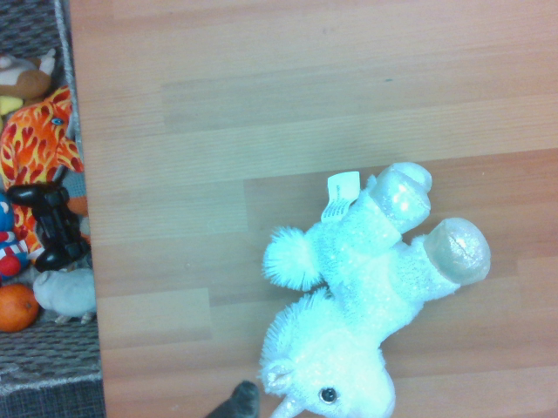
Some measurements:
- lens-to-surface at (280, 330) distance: 41.0 centimeters
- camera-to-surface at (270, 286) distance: 44.8 centimeters
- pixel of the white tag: (340, 194)
